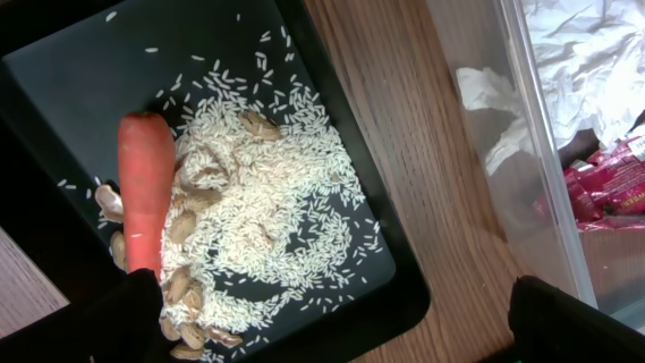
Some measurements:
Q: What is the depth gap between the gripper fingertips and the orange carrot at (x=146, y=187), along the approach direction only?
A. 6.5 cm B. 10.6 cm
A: B
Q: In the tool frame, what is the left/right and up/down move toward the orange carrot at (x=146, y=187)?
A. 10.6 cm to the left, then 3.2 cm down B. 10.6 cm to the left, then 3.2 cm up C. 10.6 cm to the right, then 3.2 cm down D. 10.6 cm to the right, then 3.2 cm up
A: A
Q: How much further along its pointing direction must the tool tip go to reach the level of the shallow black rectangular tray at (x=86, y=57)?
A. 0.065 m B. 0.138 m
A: B
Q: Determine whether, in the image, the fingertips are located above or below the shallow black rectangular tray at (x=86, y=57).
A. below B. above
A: A
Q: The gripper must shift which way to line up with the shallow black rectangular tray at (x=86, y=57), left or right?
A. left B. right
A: A
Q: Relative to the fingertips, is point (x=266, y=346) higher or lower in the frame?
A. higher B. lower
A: B
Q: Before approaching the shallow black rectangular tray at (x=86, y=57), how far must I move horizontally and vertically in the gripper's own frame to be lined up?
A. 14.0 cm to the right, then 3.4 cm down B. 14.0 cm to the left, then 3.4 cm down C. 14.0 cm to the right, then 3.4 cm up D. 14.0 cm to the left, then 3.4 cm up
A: D
